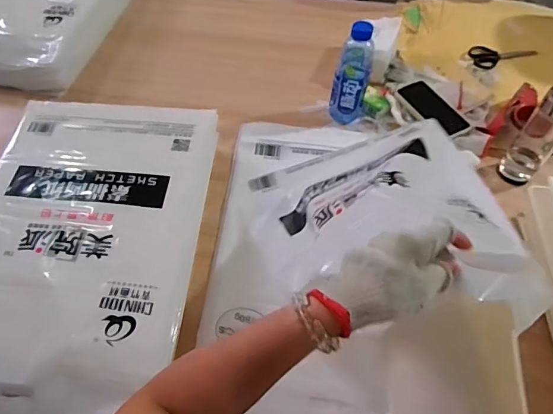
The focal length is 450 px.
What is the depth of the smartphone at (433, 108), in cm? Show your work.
Opposite edges: (403, 86), (457, 135)
Actual size across the view ~ 15.4 cm
Apparent size = sqrt((457 - 403)**2 + (135 - 86)**2) = 73 px
Distance from the camera = focal length * actual size / apparent size = 450 * 15.4 / 73 = 94.9 cm
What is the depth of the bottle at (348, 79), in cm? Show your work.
Opposite edges: (365, 20), (340, 125)
Actual size across the view ~ 21.6 cm
Apparent size = sqrt((365 - 340)**2 + (125 - 20)**2) = 108 px
Distance from the camera = focal length * actual size / apparent size = 450 * 21.6 / 108 = 90.0 cm
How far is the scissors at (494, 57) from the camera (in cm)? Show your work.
Opposite edges: (469, 48), (537, 55)
Actual size across the view ~ 15.5 cm
Apparent size = sqrt((537 - 469)**2 + (55 - 48)**2) = 68 px
Distance from the camera = focal length * actual size / apparent size = 450 * 15.5 / 68 = 102.6 cm
